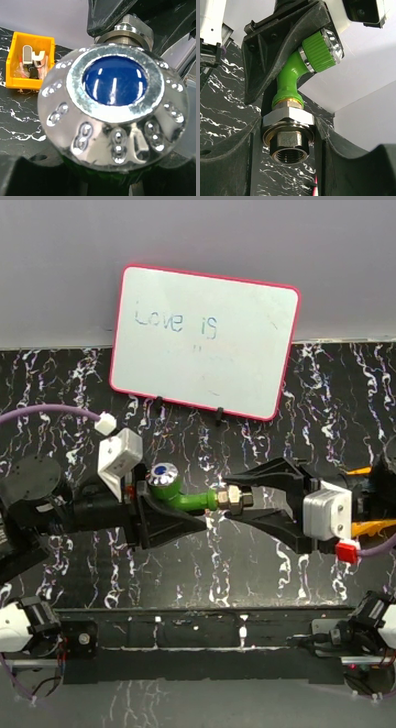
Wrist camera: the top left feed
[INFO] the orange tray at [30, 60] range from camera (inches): 24.9
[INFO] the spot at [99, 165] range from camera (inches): 1.5
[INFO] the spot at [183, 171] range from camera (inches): 1.2
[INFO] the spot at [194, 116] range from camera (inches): 28.0
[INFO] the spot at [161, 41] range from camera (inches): 5.9
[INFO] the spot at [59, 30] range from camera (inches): 29.9
